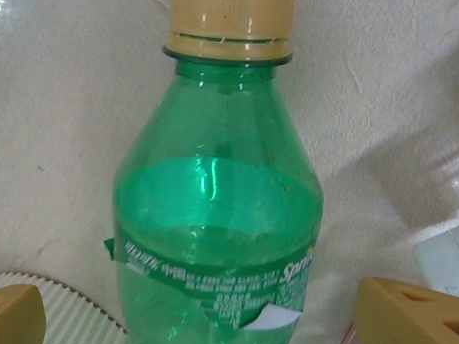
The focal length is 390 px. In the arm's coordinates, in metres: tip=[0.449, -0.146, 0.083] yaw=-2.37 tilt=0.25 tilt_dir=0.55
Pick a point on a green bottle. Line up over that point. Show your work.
Green bottle: at (216, 247)
Spot straight below the gripper: (196, 293)
Error right in the picture ≈ 0.004 m
Error up in the picture ≈ 0.013 m
Picture right, in the arm's axes = (cos(yaw), sin(yaw)) = (cos(-2.37), sin(-2.37)) = (-0.717, -0.697)
Picture up, in the arm's axes = (-sin(yaw), cos(yaw)) = (0.697, -0.717)
Move = error right × picture right + error up × picture up = 0.004 × (-0.717, -0.697) + 0.013 × (0.697, -0.717) = (0.006, -0.012) m
Goal = tip + move = (0.449, -0.146) + (0.006, -0.012) = (0.455, -0.158) m
Length of the move = √(0.006² + (-0.012)²) = 0.013 m
Already lined up (within 0.02 m)? 0.013 < 0.02, so yes
